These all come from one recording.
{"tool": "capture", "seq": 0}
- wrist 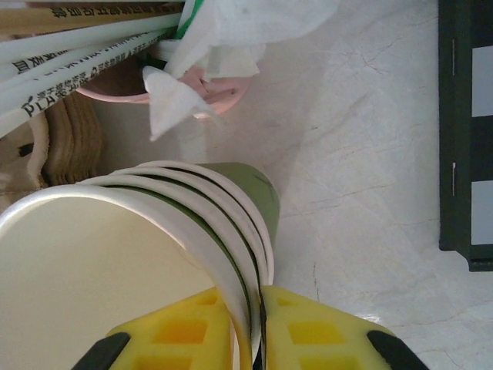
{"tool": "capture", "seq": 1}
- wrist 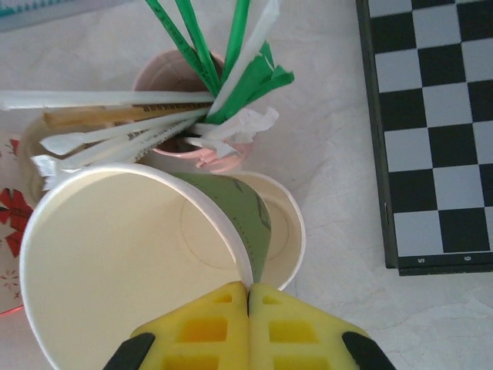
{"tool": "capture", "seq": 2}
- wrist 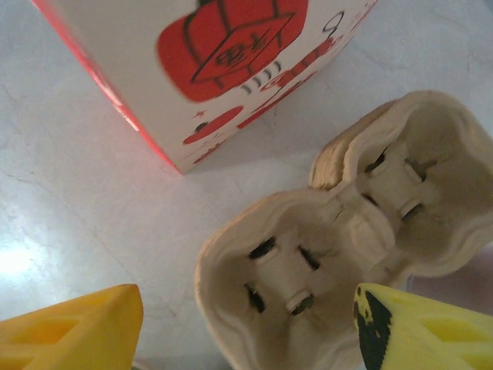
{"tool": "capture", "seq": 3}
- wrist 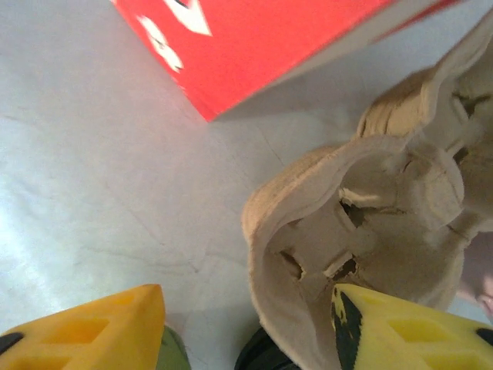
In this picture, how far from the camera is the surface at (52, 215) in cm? 21.8
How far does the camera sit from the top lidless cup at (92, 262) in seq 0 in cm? 13.0
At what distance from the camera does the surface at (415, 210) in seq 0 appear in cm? 23.4
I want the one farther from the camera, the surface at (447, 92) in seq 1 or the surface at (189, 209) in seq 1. surface at (447, 92) in seq 1
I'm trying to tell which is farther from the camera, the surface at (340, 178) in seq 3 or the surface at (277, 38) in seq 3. surface at (340, 178) in seq 3
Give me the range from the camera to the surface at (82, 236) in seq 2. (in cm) 25.8
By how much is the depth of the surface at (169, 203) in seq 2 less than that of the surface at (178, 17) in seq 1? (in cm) 11.6
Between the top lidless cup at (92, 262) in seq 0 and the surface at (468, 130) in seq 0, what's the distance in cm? 22.1
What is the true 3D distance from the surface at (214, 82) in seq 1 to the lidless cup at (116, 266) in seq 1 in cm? 18.3
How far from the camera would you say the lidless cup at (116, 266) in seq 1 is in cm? 14.5
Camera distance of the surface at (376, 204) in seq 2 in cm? 23.7
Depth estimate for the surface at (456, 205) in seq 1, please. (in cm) 28.0
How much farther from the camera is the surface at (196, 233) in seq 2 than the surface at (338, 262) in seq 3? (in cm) 8.1
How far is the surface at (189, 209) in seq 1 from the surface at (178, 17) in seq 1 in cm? 30.4
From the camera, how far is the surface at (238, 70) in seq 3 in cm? 12.1
